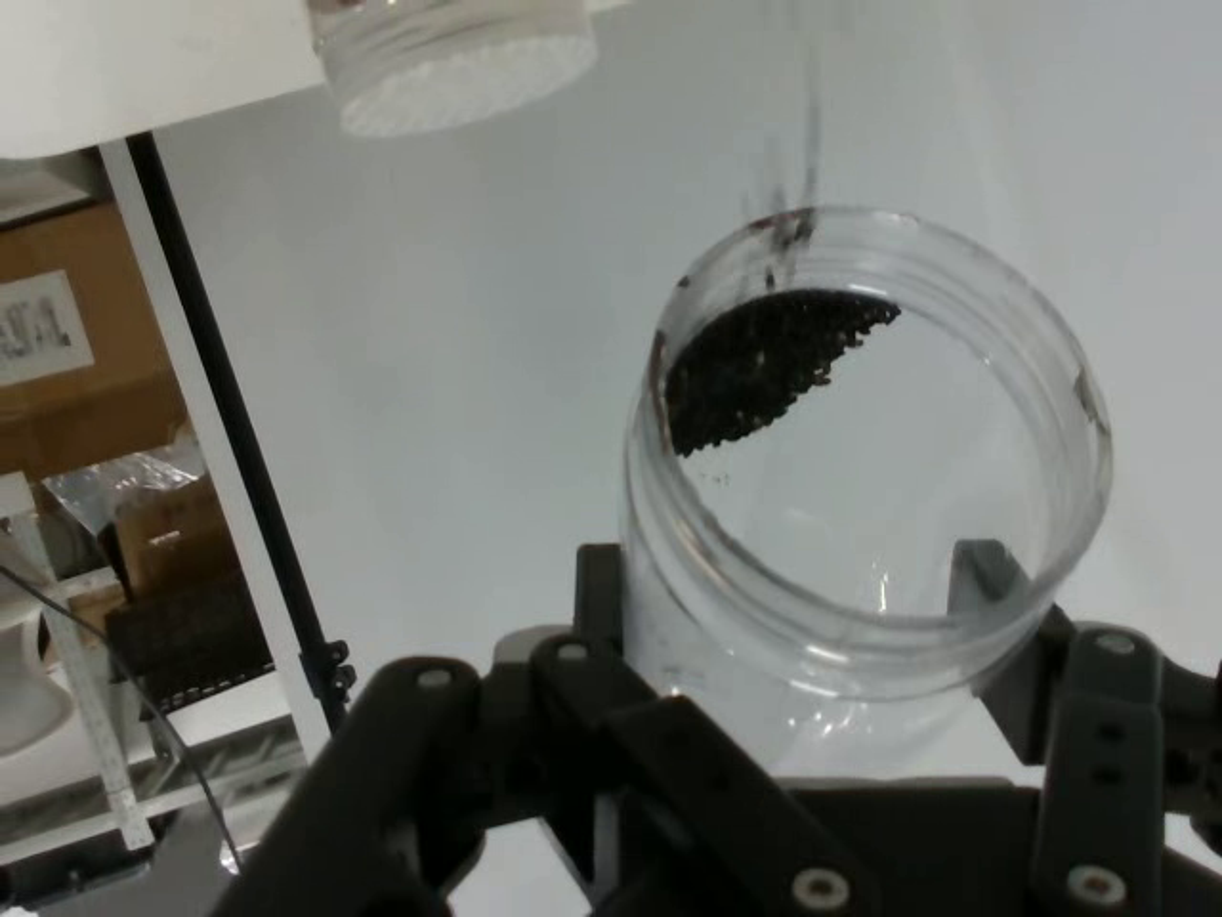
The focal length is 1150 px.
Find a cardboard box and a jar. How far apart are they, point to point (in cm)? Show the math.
Cardboard box: pixel (90, 392), depth ≈ 119.2 cm
Jar: pixel (413, 65), depth ≈ 24.9 cm
Difference across the image ≈ 49.1 cm
Depth difference = 119.2 - 24.9 = 94.3 cm
Total distance = √(difference across the image² + depth difference²) = √(49.1² + 94.3²) = 106.3 cm
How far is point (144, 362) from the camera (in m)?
1.193
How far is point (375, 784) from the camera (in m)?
0.116
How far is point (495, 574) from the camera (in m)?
1.032
